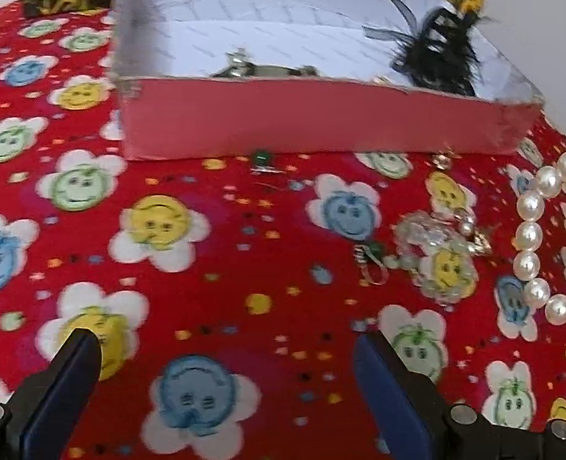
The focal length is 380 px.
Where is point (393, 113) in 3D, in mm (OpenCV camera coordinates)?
(59, -60, 188)

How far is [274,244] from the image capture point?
0.166 meters

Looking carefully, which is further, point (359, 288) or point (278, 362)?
point (359, 288)

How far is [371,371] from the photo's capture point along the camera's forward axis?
10.5cm

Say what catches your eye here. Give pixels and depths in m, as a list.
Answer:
- small green stud (261, 158): 0.187 m
- pink box (319, 126): 0.185 m
- black feathered clip (440, 48): 0.245 m

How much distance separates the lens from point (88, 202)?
0.154 meters

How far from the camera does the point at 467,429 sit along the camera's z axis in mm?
70

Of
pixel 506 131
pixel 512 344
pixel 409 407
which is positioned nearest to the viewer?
pixel 409 407

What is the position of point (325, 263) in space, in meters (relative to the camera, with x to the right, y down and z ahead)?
(0.019, 0.014, 0.166)

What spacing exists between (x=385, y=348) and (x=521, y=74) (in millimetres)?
265

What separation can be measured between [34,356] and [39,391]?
52 mm

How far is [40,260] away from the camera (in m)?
0.133

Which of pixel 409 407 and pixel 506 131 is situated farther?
pixel 506 131

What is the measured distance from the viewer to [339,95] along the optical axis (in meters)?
0.169

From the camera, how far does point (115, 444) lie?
0.104 m

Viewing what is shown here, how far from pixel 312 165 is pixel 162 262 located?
0.093 m

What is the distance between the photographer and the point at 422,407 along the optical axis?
0.260 ft

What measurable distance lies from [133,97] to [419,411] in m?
0.149
